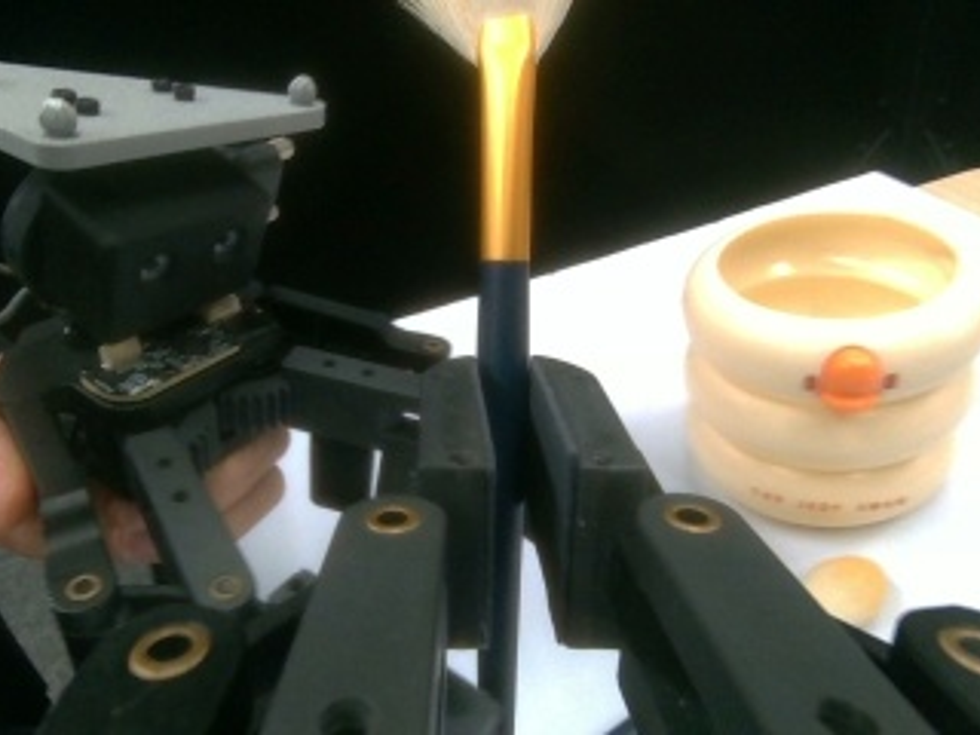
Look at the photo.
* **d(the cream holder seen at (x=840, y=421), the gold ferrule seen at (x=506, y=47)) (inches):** 8
